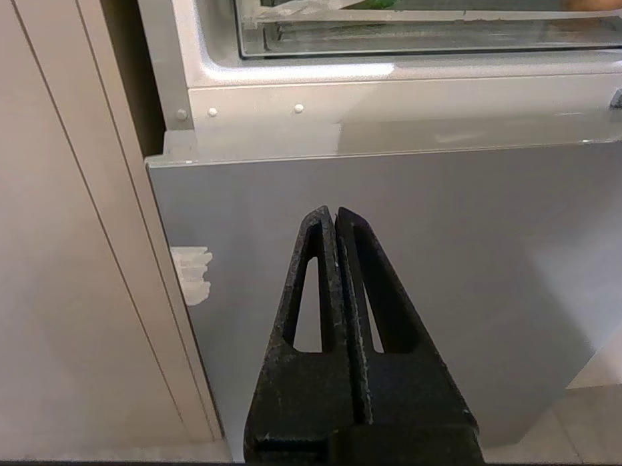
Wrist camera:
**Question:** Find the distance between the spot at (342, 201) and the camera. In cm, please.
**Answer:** I'd say 36.7 cm.

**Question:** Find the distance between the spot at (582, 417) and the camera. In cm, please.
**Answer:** I'd say 91.4 cm.

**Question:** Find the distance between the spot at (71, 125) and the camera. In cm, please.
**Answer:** I'd say 38.0 cm.

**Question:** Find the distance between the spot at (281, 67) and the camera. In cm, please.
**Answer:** I'd say 36.2 cm.

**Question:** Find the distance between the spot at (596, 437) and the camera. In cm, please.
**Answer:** I'd say 88.9 cm.

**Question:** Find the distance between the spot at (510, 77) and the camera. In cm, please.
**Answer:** I'd say 38.6 cm.

